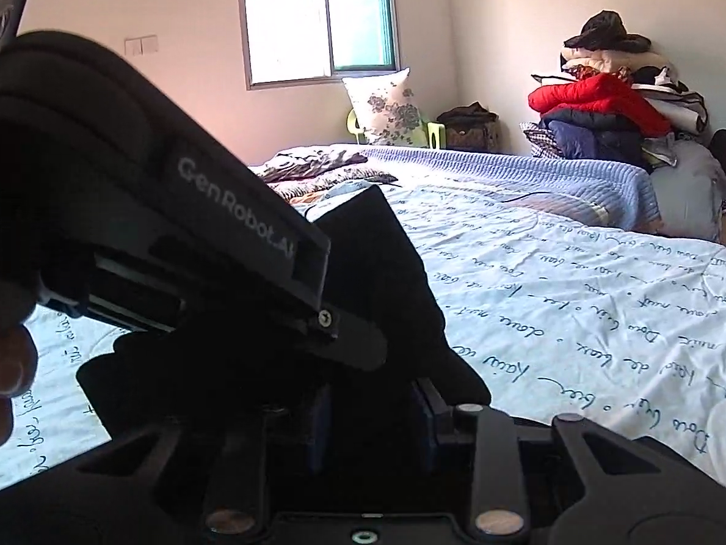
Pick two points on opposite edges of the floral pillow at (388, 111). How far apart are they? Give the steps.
Real span ≈ 36.1 cm
Endpoints: (357, 120), (416, 104)
Span in pixels = √((416 - 357)² + (120 - 104)²) = 61 px
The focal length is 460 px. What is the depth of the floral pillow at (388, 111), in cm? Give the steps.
Distance = focal length × real span / span in pixels = 460 × 36.1 / 61 = 272.2 cm
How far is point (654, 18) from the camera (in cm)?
183.9
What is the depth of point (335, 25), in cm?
255.6
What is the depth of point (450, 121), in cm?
290.3
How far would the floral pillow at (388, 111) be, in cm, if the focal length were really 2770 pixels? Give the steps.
Distance = focal length × real span / span in pixels = 2770 × 36.1 / 61 = 1639.3 cm
